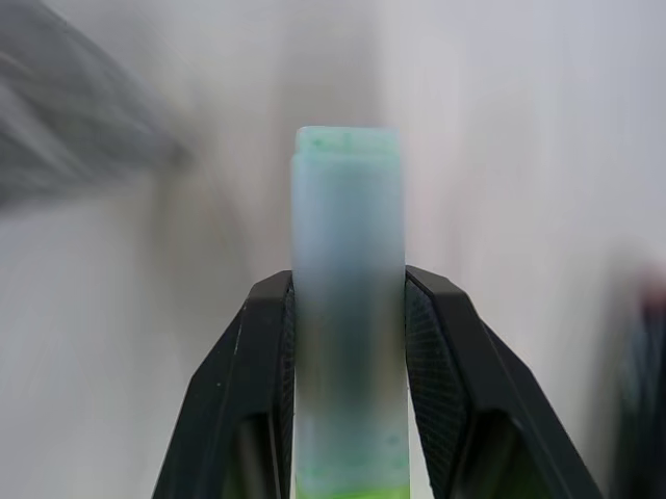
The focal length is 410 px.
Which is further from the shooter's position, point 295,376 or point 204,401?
point 295,376

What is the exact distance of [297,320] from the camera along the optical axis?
0.086 metres

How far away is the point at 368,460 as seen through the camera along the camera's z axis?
8.6cm

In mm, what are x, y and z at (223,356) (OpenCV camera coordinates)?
(-16, 17, 64)

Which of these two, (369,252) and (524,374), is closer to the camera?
(524,374)

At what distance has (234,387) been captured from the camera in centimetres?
6.0

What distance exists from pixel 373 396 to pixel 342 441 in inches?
0.45

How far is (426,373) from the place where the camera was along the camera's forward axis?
0.073 metres

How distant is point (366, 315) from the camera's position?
8.5cm

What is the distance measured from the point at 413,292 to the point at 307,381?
28 millimetres

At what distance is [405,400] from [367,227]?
0.038 m

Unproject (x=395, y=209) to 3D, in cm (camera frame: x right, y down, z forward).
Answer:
(1.5, -0.8, 8.8)

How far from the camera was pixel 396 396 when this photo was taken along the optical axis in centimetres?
8.6

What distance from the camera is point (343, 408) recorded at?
0.085m

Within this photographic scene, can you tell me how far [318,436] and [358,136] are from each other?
0.065 metres

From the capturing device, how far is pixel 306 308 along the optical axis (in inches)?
3.37

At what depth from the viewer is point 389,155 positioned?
0.294 ft

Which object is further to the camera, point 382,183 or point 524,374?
point 382,183

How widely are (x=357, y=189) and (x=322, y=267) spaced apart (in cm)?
1.8

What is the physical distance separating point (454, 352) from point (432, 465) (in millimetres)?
22

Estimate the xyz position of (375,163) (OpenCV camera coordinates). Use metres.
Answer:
(0.010, -0.018, 0.088)
